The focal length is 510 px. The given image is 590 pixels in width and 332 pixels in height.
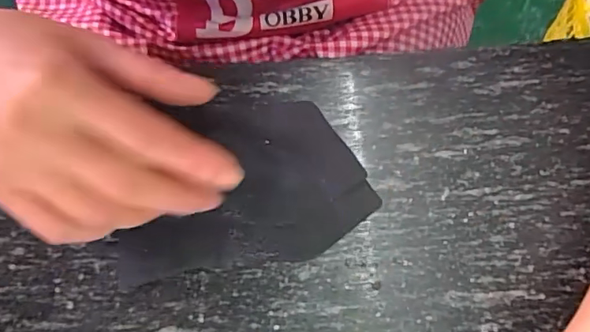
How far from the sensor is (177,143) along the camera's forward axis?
0.215 m

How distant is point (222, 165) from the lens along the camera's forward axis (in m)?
0.224

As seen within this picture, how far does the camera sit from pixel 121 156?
0.206 meters

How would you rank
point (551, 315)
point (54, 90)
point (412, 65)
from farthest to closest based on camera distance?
point (412, 65) > point (551, 315) > point (54, 90)

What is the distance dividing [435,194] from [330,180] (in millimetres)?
56

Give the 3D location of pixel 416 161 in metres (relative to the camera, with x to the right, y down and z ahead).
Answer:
(0.064, -0.002, 0.272)

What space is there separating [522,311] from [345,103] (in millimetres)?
138

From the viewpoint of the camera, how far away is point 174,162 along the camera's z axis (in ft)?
0.704

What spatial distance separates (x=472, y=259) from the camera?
0.259 m

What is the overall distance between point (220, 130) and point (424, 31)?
244 mm

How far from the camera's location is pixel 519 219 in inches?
10.40

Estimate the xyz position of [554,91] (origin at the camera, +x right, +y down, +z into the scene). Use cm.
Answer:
(14.3, -4.1, 28.4)

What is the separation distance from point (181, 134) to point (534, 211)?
0.182 meters

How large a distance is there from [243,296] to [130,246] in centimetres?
6.1

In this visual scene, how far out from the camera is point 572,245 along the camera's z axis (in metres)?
0.261

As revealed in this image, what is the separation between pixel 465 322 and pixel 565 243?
0.216 feet

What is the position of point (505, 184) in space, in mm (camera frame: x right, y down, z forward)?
(110, 10, 269)

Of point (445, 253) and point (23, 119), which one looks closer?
point (23, 119)

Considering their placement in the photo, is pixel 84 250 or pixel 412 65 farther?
pixel 412 65

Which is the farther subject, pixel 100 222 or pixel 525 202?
pixel 525 202

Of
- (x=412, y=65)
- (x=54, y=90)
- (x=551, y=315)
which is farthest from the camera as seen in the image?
(x=412, y=65)

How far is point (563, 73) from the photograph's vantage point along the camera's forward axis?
28.6 cm

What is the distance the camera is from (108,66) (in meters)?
0.221
